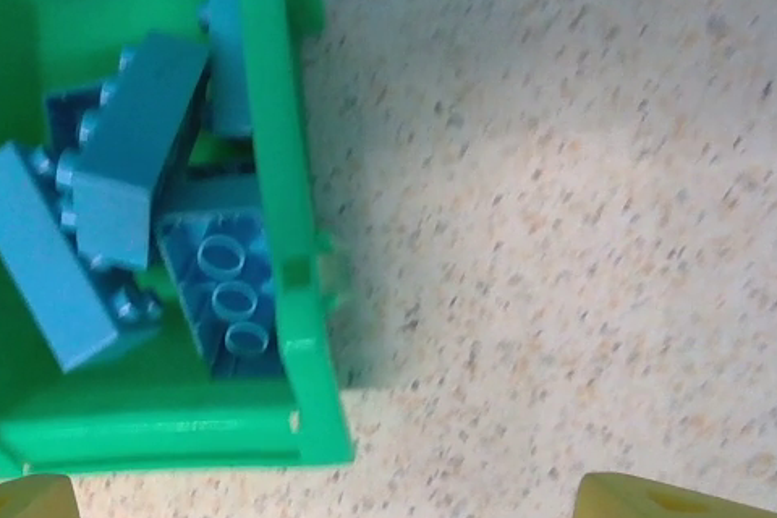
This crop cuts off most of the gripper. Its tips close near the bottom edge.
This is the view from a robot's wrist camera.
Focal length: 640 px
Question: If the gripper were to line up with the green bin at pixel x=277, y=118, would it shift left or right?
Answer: Left

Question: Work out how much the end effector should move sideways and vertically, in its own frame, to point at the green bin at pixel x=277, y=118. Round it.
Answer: Left by 1 cm, up by 4 cm

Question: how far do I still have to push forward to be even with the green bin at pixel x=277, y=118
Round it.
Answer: 8 cm

